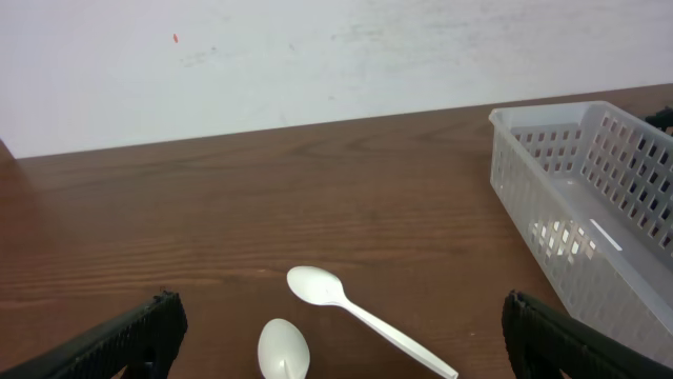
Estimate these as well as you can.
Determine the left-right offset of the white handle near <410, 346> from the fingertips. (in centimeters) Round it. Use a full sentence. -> The lateral move that lines the hand up with the white handle near <410, 346> is 5 centimeters right.
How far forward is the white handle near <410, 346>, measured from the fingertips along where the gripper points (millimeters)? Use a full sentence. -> The approach depth from the fingertips to the white handle near <410, 346> is about 105 millimeters.
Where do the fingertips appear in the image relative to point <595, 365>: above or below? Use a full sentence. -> The fingertips appear above point <595, 365> in the image.
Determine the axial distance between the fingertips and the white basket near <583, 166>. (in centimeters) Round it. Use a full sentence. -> The forward distance from the fingertips along the approach axis to the white basket near <583, 166> is 30 centimeters.
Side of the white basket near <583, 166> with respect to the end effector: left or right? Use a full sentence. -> Horizontally, the white basket near <583, 166> is offset from the gripper to the right.
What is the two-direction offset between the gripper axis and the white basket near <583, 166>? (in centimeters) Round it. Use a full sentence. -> Aligning the claw with the white basket near <583, 166> in the gripper's frame takes 28 centimeters right and 8 centimeters down.
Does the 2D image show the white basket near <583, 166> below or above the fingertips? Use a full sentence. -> The white basket near <583, 166> appears above the fingertips in the 2D image.
